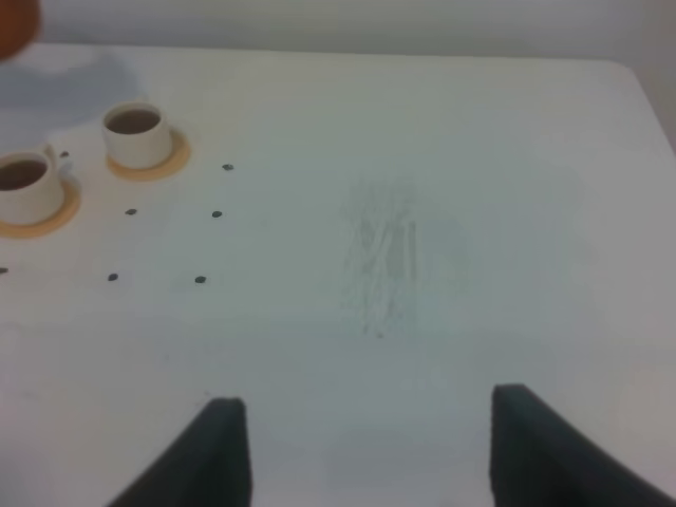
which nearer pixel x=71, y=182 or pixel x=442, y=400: Pixel x=442, y=400.
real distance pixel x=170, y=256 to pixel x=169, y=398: 126mm.
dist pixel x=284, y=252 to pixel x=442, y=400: 166mm.
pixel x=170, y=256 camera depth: 487mm.
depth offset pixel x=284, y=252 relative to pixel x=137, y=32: -247mm.
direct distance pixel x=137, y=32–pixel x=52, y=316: 415mm.
